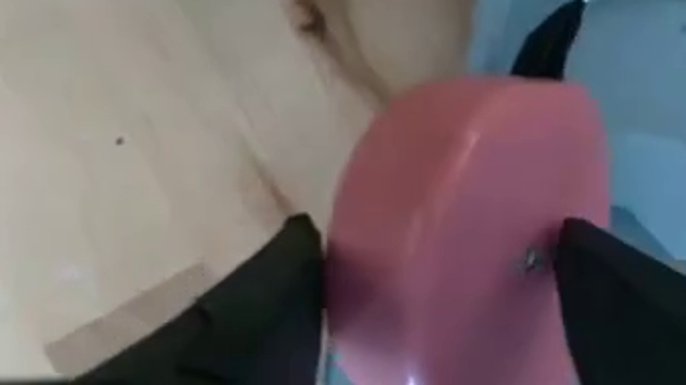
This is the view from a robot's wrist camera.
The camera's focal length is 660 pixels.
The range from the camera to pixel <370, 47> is 145 millimeters.
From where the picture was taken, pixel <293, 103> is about 148 millimeters away.
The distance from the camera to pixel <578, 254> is 94 millimeters.
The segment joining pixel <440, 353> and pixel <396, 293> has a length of 11 millimeters.
